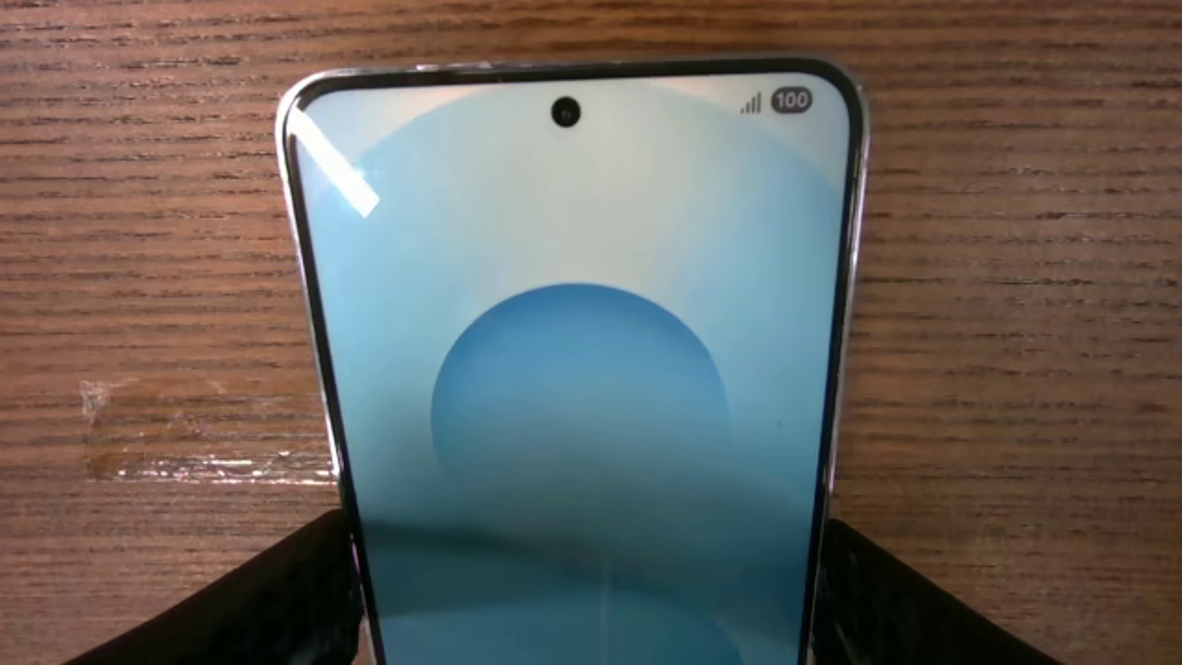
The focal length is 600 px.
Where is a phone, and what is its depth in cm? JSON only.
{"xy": [577, 222], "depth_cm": 7.4}
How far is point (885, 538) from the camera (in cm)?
9.8
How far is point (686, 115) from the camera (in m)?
0.071
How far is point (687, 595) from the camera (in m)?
0.091
